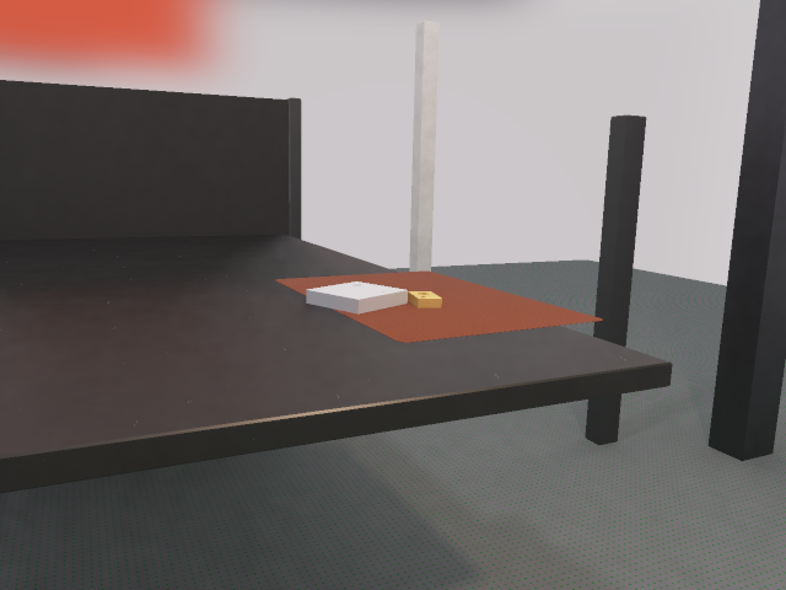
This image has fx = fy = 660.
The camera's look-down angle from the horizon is 11°.
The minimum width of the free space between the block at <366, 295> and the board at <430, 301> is 0.007 meters.
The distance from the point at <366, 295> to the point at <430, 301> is 0.104 meters.
